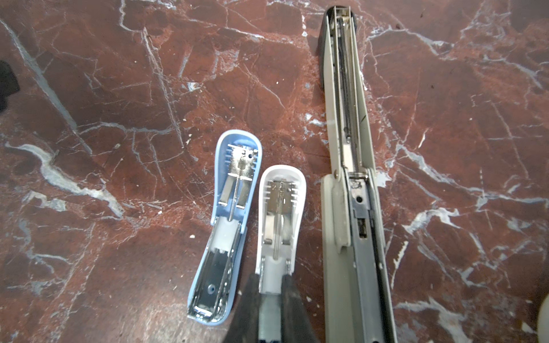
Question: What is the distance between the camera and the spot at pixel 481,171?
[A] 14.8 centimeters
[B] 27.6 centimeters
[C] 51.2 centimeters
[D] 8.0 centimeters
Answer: A

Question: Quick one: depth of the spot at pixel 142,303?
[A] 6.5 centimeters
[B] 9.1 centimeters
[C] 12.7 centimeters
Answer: C

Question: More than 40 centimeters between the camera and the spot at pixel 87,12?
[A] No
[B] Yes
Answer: A

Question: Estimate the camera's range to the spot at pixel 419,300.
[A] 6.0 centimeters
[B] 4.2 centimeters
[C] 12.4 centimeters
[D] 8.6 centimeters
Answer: C

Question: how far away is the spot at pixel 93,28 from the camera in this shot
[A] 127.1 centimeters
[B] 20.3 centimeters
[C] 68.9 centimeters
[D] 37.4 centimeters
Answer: B

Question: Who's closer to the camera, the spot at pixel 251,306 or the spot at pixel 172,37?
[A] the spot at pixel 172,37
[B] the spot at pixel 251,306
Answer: B

